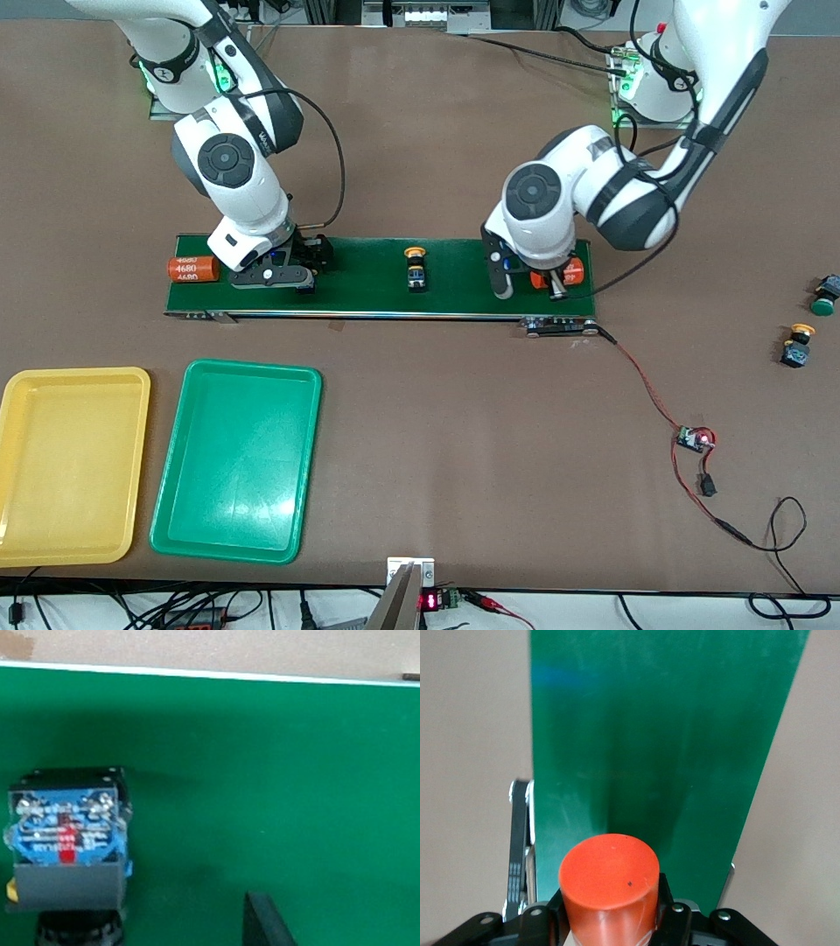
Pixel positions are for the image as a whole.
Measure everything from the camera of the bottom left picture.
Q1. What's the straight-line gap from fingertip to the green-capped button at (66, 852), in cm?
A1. 3.7 centimeters

